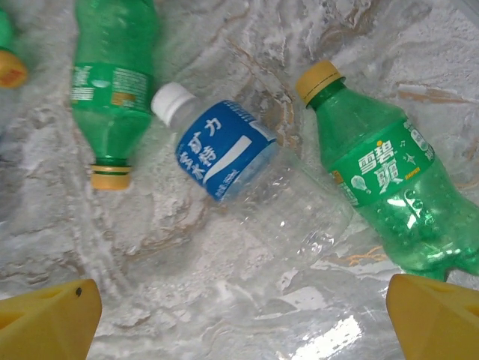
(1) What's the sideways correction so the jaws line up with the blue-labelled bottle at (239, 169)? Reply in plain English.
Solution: Probably 0.1 centimetres to the left.
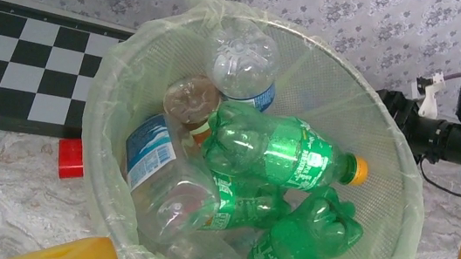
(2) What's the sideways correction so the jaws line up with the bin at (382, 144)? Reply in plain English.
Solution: Probably 9.6 centimetres to the right.
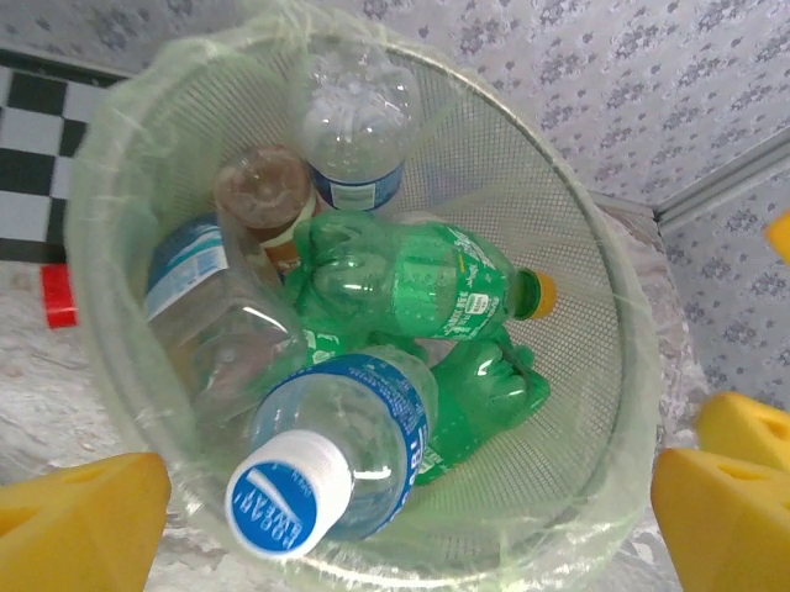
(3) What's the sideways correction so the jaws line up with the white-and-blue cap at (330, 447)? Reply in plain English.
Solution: Probably 2.3 centimetres to the left.
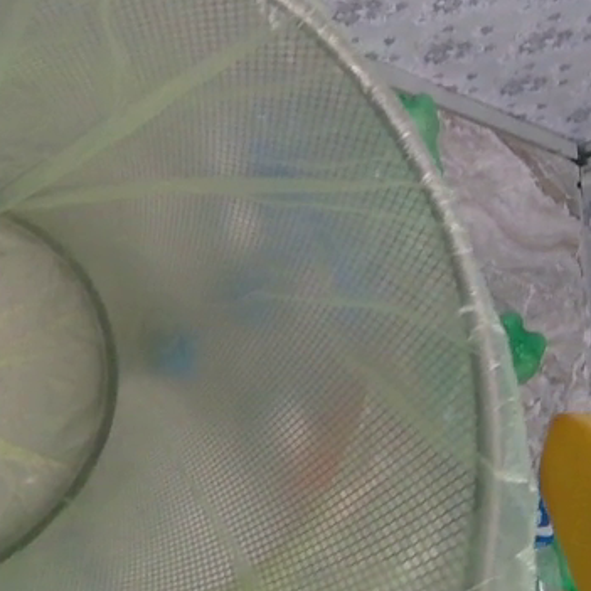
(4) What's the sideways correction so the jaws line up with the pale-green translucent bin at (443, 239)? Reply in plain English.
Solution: Probably 7.8 centimetres to the right.
